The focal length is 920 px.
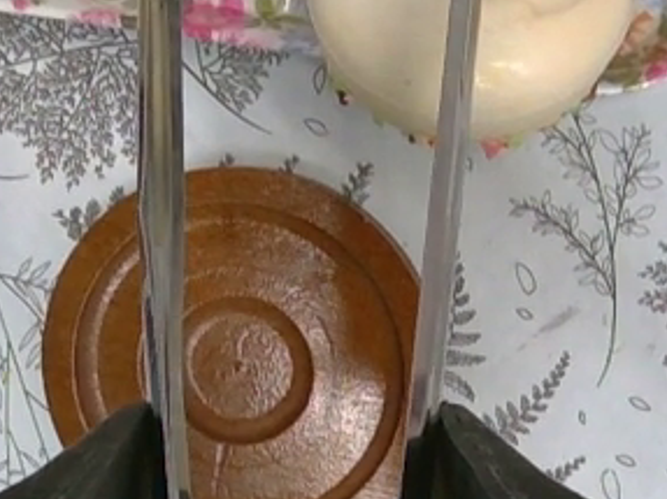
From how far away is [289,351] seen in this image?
0.793ft

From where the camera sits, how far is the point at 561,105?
192 millimetres

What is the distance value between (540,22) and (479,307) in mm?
81

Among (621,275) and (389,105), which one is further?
(621,275)

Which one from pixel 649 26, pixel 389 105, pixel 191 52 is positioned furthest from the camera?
pixel 191 52

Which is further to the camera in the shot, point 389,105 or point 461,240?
point 461,240

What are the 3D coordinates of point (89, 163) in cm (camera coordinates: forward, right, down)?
(25.5, -6.8, -2.4)

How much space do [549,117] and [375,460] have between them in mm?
100

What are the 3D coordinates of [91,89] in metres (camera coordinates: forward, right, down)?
(0.253, -0.067, -0.044)

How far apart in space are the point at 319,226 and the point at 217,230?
0.090 ft

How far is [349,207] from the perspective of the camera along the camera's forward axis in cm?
23.2

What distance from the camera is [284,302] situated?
9.43 inches

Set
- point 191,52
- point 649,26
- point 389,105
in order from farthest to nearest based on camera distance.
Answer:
point 191,52, point 649,26, point 389,105

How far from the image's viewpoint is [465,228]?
24.0cm

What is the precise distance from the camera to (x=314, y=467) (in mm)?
242

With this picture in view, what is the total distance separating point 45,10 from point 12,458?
13.0cm

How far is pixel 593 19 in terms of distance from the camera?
18.8 centimetres

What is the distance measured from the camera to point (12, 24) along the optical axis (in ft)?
0.84

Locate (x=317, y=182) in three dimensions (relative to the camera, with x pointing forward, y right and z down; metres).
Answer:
(0.245, -0.005, -0.018)

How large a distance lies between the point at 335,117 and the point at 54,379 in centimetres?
10.5

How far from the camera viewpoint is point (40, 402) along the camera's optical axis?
0.866 feet

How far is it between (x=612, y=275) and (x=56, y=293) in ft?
0.48
